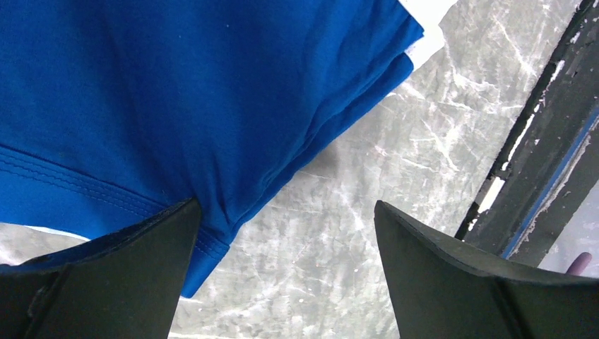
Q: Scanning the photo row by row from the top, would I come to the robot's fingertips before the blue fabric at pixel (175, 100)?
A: no
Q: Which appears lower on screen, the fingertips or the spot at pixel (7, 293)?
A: the spot at pixel (7, 293)
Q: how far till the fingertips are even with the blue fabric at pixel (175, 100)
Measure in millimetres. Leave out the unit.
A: 21
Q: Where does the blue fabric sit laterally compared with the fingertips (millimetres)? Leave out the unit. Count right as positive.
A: -45
